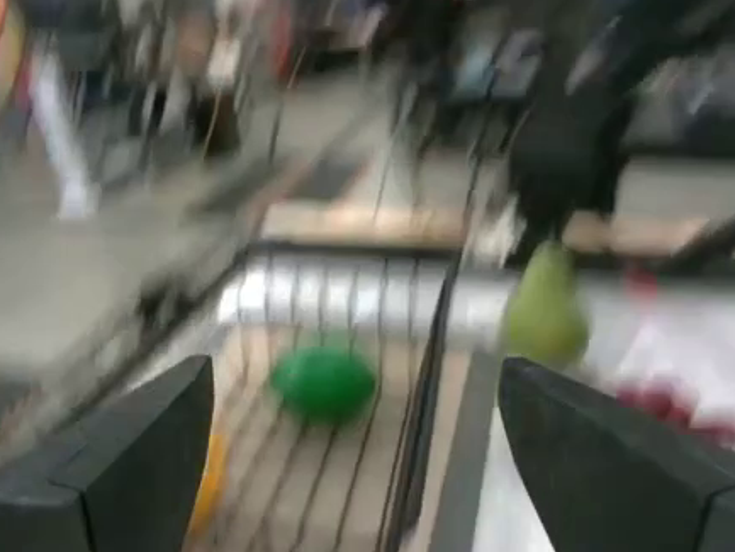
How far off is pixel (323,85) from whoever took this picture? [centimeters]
Approximately 555.3 cm.

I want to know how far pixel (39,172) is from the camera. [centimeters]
Maybe 407.4 cm.

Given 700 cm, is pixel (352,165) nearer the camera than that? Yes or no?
yes

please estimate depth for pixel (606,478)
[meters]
Looks like 0.077 m.

